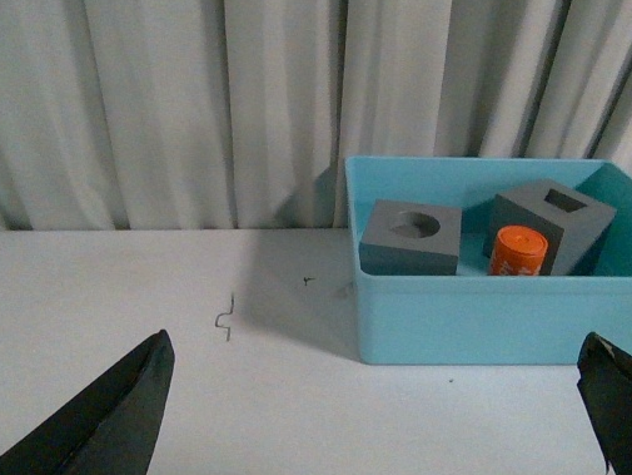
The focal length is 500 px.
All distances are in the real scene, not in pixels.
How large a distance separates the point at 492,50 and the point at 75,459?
0.57 m

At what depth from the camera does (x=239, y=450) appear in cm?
37.1

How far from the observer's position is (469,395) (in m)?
0.41

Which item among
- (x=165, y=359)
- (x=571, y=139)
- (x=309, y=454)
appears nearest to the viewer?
(x=165, y=359)

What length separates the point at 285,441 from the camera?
1.241ft

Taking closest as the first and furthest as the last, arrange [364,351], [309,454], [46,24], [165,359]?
1. [165,359]
2. [309,454]
3. [364,351]
4. [46,24]

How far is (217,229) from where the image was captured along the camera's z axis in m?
0.64

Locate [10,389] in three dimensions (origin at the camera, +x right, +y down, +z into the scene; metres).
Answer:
(-0.257, 0.127, 0.420)

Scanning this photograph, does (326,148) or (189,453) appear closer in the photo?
(189,453)

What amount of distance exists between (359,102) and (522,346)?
0.957ft

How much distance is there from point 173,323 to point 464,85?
40.4 centimetres

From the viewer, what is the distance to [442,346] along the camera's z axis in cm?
42.5

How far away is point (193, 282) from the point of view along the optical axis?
54.2 cm

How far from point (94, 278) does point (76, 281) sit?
18 mm

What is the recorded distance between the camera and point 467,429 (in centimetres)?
38.7

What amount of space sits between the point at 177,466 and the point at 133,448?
1.027 ft

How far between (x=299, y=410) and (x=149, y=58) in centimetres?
37.1

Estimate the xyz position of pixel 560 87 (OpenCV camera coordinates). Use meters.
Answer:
(0.269, -0.165, 0.543)

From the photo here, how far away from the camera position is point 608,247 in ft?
1.81

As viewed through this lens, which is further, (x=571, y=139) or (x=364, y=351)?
(x=571, y=139)

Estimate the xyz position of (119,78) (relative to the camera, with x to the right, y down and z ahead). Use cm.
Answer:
(-20.4, -16.5, 51.6)

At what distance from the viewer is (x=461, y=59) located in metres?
0.54

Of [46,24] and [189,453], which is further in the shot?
[46,24]
